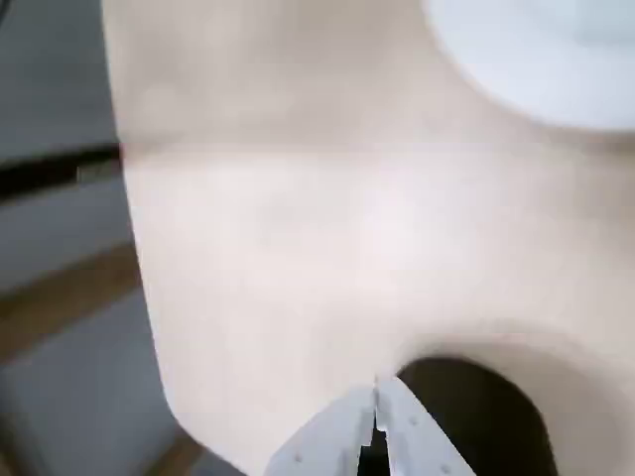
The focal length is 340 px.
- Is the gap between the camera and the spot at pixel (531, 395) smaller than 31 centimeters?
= Yes.
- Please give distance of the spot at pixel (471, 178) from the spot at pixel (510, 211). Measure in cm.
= 2.7
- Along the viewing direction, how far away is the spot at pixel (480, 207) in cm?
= 19.8
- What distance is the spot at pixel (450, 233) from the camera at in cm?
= 21.1
